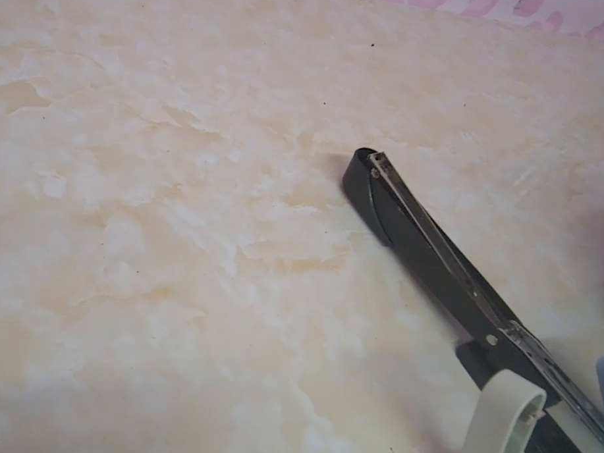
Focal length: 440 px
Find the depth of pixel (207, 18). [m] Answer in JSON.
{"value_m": 0.418}
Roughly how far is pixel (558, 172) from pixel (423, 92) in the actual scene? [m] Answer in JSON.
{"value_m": 0.137}
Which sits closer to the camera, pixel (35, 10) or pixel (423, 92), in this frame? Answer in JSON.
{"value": "pixel (35, 10)"}
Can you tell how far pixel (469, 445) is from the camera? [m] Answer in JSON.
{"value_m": 0.218}
